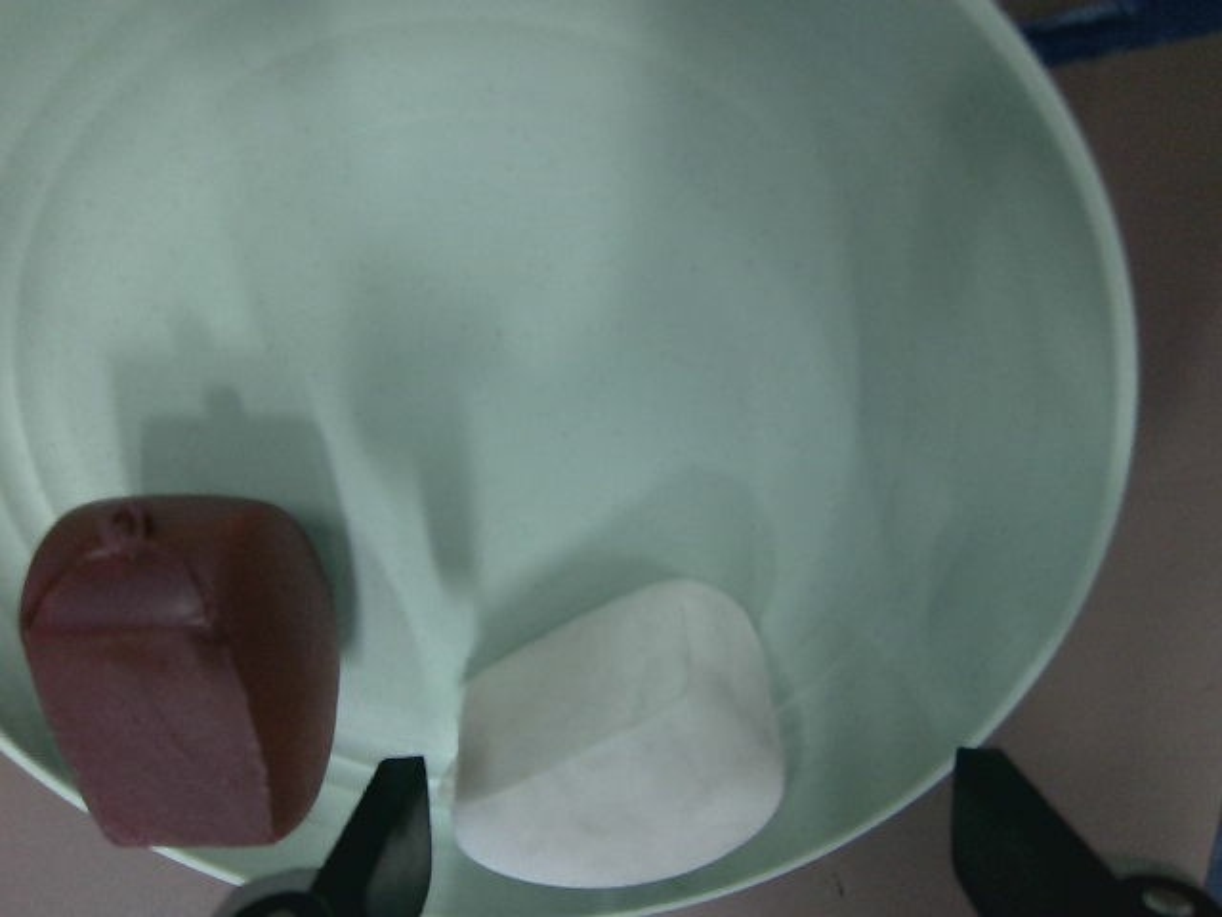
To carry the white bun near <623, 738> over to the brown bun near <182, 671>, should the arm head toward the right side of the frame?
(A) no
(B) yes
A
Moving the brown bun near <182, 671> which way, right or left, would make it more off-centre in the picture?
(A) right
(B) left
B
